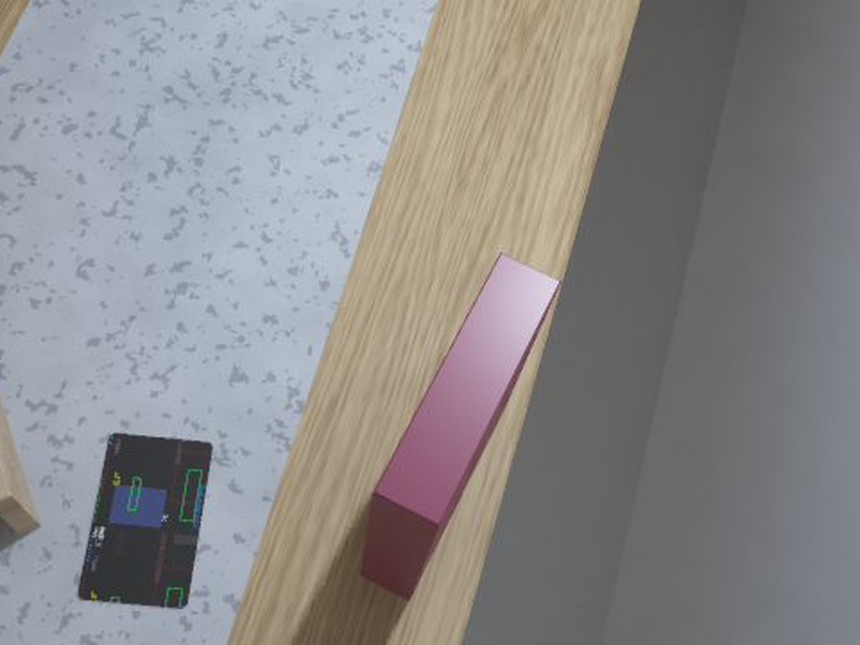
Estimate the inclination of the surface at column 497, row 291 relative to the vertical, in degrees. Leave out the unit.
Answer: 90
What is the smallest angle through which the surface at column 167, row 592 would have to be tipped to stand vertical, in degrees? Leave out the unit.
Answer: 90
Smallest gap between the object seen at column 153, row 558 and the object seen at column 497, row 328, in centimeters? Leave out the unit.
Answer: 8
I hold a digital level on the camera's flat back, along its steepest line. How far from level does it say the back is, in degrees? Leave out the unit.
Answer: 25
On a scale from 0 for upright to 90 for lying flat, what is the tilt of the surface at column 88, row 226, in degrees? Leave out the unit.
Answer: 90
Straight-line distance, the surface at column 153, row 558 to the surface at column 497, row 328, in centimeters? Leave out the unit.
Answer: 23
